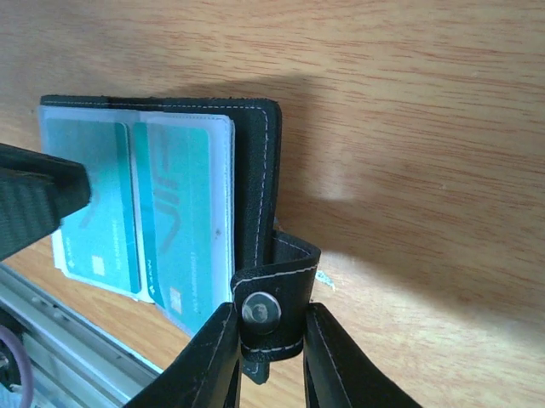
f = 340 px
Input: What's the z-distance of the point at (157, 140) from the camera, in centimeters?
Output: 12.9 cm
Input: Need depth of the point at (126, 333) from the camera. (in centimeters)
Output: 19.9 cm
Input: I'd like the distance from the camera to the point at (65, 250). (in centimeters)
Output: 18.4 cm
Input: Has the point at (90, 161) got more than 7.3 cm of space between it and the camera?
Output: yep
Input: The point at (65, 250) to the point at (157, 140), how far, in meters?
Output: 0.103 m
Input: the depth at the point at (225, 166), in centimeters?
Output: 10.3 cm
